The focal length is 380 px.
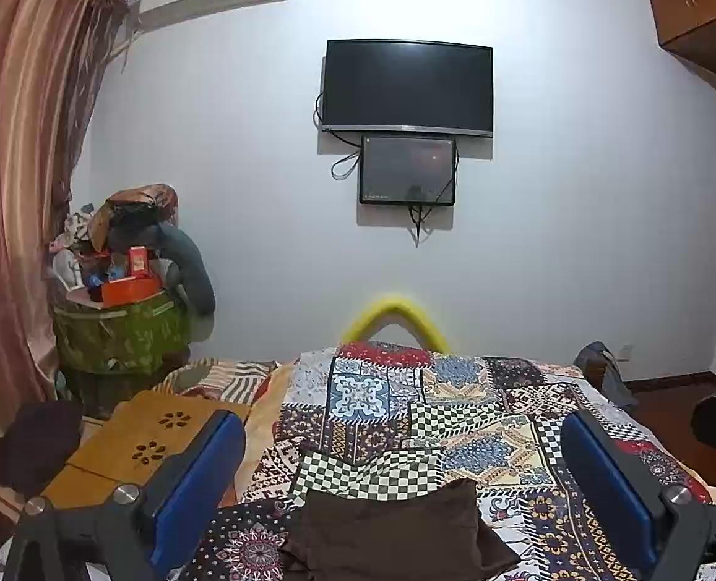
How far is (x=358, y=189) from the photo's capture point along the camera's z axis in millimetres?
1595

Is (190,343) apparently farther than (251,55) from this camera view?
Yes

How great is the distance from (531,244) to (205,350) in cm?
164.5

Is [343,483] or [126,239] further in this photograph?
[126,239]

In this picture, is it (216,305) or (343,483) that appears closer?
(343,483)

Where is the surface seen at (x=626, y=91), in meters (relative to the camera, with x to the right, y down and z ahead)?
(1.331, -1.058, 1.392)

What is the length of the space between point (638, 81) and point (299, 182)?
6.004 feet

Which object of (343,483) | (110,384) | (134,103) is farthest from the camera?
(134,103)

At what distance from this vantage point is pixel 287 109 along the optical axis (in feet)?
5.07

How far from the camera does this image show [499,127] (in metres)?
1.50

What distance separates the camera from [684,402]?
1513mm

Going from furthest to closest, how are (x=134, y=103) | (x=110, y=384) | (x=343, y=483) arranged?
(x=134, y=103)
(x=110, y=384)
(x=343, y=483)

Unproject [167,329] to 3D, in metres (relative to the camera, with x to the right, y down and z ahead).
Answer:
(-0.832, 0.160, 1.502)

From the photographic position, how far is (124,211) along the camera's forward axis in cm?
140.4

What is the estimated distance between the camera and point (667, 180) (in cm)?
146.3

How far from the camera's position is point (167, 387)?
1.02 metres

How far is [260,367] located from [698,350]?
97.15 inches

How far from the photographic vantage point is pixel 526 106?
1.47 m

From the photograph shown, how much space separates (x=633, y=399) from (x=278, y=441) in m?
1.55

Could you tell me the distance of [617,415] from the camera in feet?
2.16

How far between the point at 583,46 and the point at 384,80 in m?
1.05

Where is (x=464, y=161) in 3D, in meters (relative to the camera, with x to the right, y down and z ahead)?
(0.450, -0.565, 1.541)

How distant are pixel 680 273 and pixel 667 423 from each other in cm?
84.1
